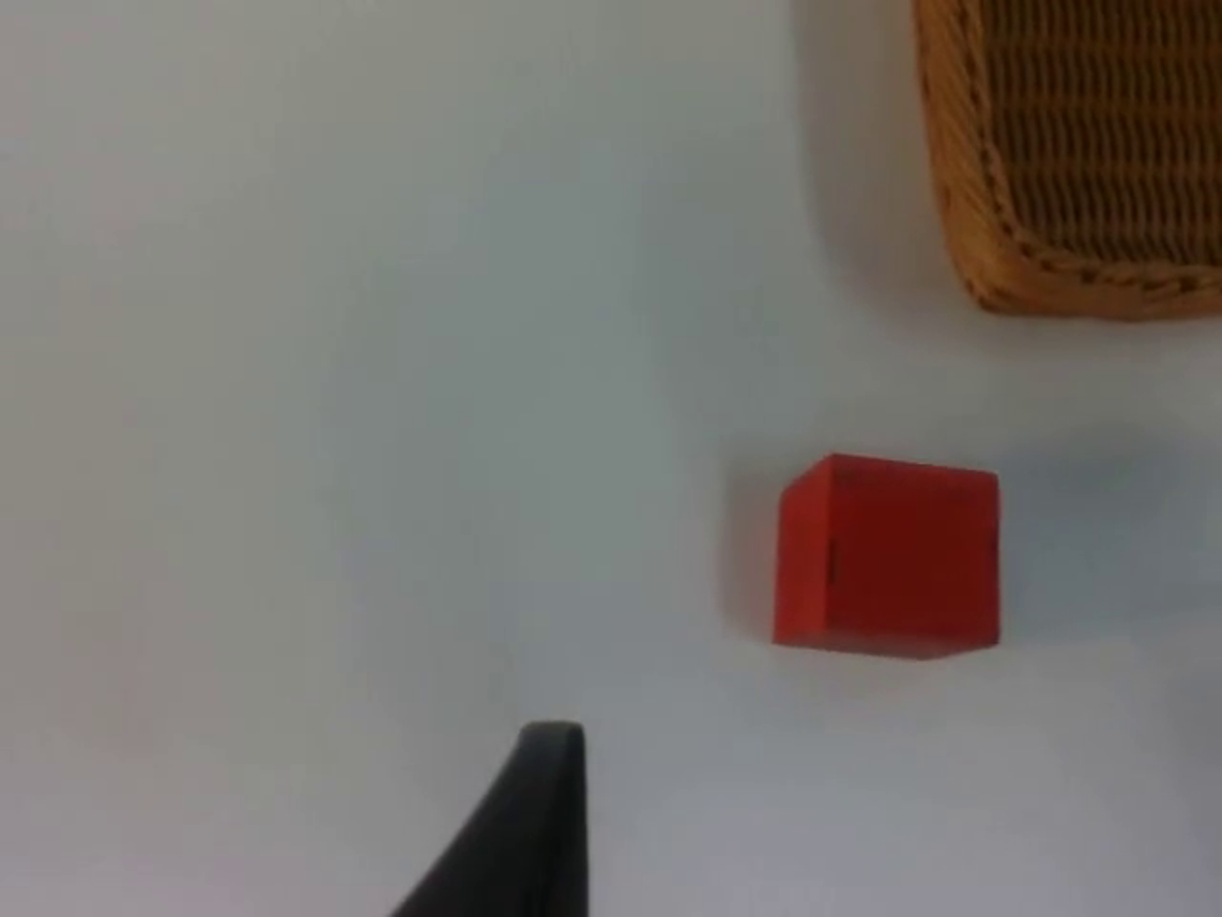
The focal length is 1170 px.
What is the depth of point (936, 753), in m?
0.355
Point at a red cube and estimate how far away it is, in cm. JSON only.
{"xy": [888, 554], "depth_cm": 31.4}
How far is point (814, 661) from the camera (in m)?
0.355
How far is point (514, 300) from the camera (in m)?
0.367
